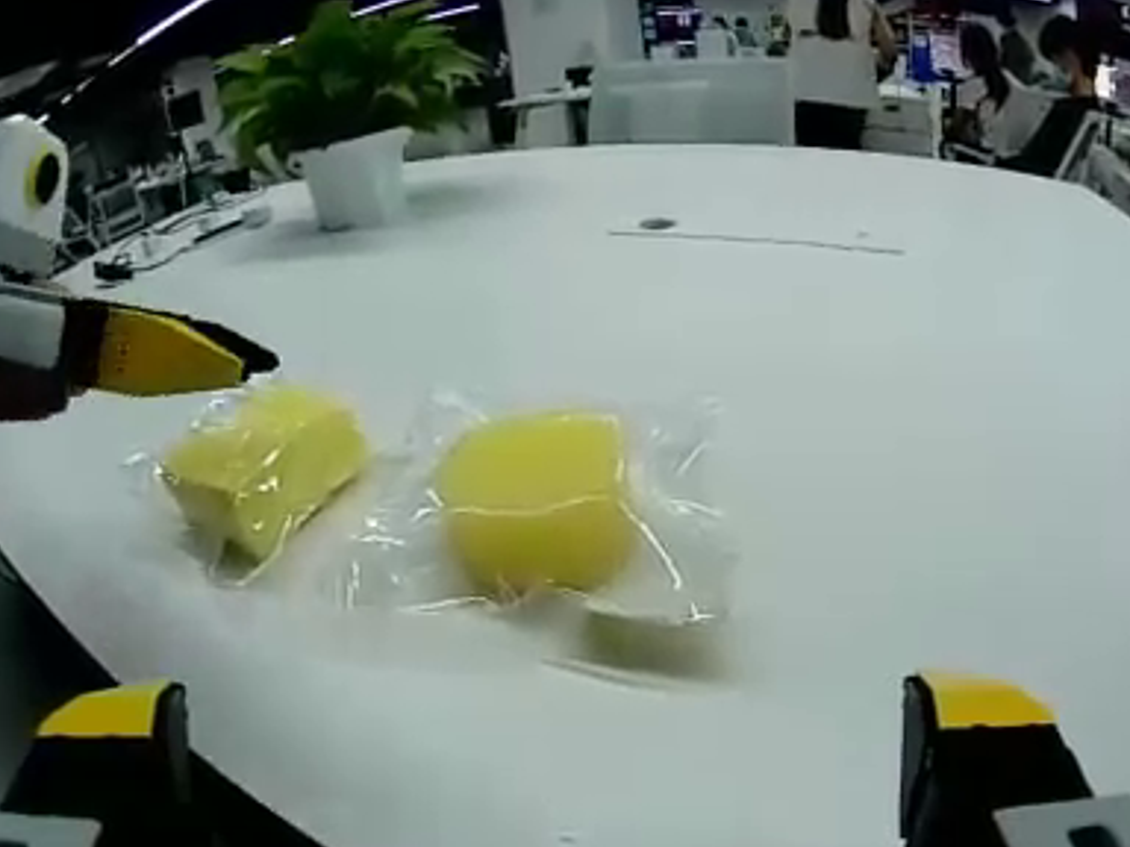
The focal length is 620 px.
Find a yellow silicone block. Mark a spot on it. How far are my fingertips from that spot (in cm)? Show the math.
Where the fingertips would meet: at (596, 673), depth ~ 12.8 cm
Yellow silicone block: at (531, 486), depth ~ 22.4 cm
Forward = object depth - fingertip depth = 22.4 - 12.8 = 9.6 cm
Right of the fingertips ~ -1.6 cm
Down from the fingertips ~ -3.1 cm
Distance = sqrt(forward**2 + right**2 + down**2) = sqrt(9.6**2 + (-1.6)**2 + (-3.1)**2) = 10.2 cm
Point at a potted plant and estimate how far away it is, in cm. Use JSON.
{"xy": [328, 104], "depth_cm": 69.1}
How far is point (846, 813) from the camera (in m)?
0.14
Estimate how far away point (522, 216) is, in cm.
71.3
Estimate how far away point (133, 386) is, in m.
0.17
